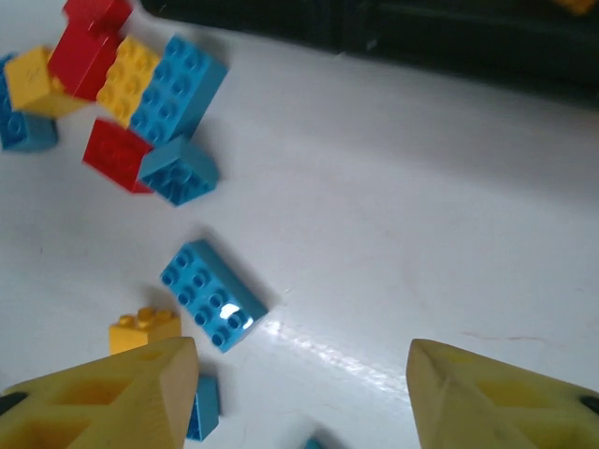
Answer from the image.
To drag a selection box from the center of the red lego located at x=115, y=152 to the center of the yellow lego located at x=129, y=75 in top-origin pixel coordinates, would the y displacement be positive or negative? Negative.
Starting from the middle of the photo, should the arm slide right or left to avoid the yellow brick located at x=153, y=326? Right.
